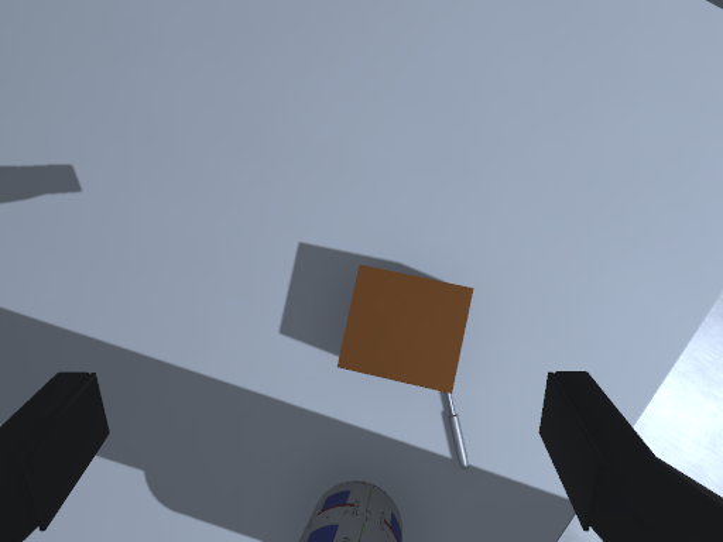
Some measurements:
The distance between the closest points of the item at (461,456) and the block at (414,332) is 0.5 cm.
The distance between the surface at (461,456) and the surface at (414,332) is 10.4 cm.
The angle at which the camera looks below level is 83 deg.
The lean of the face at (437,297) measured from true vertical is 90 deg.
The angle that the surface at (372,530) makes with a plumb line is 0 deg.
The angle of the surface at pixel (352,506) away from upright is 0 deg.
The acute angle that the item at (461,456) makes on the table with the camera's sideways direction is 78 deg.
